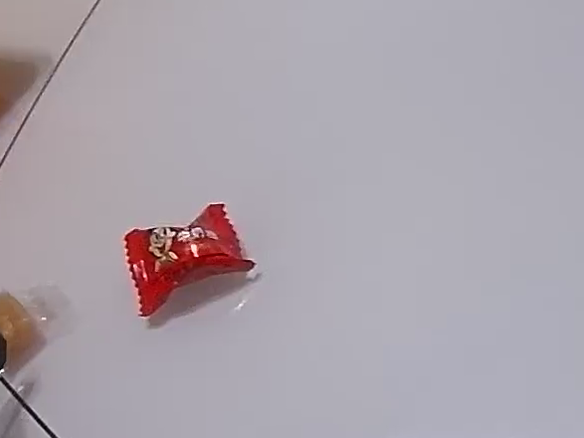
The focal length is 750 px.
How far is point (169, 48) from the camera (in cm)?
33.5
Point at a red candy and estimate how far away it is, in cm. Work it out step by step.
Position in the image: (169, 255)
Endpoints: (132, 276), (233, 230)
Span in the image = √((233 − 132)² + (276 − 230)²) = 111 px
Physical span ≈ 3.8 cm
Distance = focal length × physical span ÷ span in the image = 750 × 3.8 ÷ 111 = 25.7 cm
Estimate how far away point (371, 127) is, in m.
0.274
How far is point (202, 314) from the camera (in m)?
0.244
